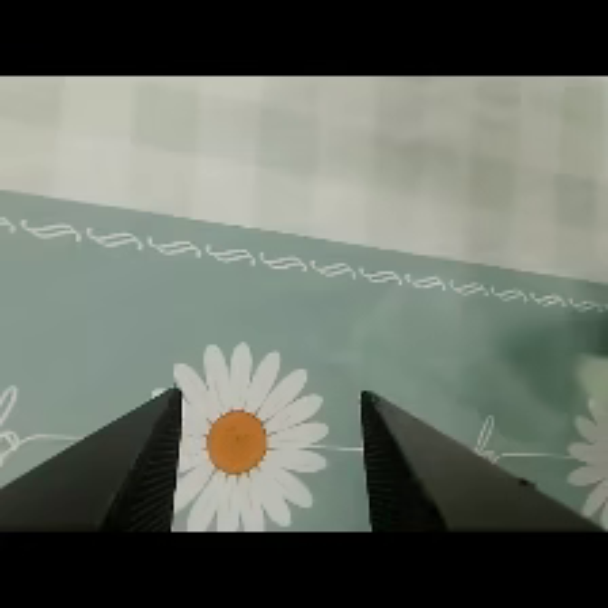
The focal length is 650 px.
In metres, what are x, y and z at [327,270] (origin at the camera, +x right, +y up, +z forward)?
(0.028, 0.029, 0.418)

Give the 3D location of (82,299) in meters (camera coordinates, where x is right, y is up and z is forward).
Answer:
(-0.113, 0.008, 0.366)

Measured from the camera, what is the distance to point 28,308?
356mm

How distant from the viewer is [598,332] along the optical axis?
1.614 feet

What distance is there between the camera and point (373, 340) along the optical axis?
1.399ft

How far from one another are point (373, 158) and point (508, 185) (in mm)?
110

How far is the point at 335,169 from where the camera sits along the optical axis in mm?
424

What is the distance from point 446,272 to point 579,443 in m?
0.167

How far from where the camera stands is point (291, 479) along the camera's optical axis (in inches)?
15.81

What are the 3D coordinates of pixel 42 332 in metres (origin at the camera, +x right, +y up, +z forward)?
(-0.132, -0.010, 0.358)

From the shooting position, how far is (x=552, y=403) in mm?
474

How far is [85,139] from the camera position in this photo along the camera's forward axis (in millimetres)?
372

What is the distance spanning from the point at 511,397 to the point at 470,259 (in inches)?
4.04

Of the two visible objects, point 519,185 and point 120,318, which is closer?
point 120,318

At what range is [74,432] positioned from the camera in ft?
1.183

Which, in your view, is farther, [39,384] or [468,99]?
[468,99]

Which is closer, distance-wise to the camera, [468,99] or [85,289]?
[85,289]

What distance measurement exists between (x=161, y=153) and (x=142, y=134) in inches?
0.60

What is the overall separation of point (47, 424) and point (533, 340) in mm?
333

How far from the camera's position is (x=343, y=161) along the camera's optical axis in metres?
0.427

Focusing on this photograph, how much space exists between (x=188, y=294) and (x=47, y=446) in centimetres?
11.5
